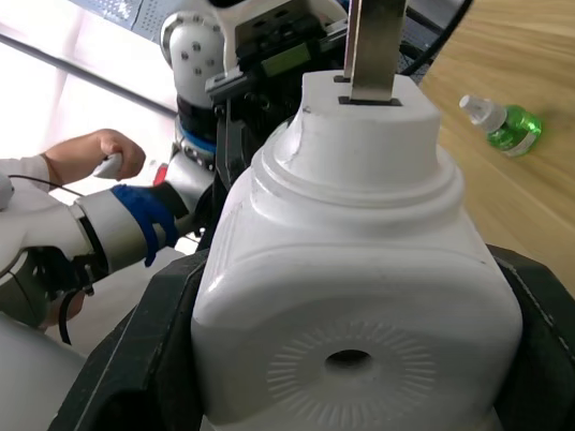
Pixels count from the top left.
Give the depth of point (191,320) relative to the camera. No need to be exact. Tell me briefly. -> In this image, the depth of point (191,320) is roughly 0.07 m.
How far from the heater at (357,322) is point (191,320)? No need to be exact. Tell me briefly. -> The segment joining point (191,320) and the heater at (357,322) has a length of 0.03 m.
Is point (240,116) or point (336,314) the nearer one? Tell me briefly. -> Weighing point (240,116) against point (336,314) for camera distance, the nearer is point (336,314).
